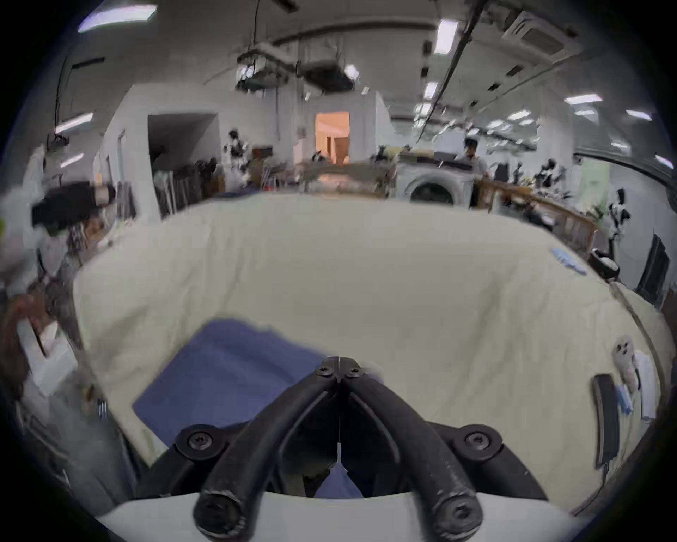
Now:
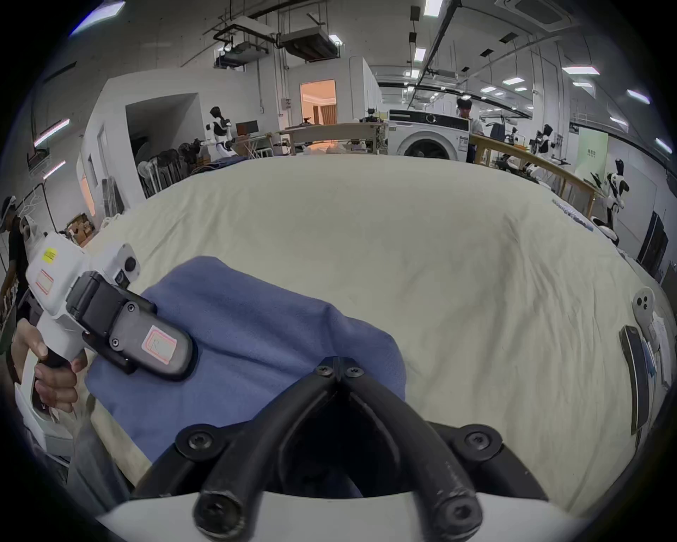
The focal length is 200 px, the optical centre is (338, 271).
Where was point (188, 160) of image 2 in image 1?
[203, 176]
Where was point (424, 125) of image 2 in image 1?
[430, 169]
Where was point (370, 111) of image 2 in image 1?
[381, 148]
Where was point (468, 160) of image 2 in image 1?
[471, 202]
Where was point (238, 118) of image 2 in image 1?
[254, 143]
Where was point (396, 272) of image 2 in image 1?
[388, 338]
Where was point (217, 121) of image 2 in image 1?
[234, 144]
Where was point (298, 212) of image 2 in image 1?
[312, 271]
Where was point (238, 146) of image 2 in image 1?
[252, 171]
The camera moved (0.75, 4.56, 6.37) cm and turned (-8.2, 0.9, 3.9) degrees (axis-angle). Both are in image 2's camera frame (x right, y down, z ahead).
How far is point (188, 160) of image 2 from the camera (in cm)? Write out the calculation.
In image 1: (203, 176)
Lens distortion: too large to triangulate
Estimated depth ≈ 317.1 cm
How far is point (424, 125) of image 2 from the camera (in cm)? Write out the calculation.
In image 1: (430, 169)
Lens distortion: too large to triangulate
Estimated depth ≈ 107.1 cm
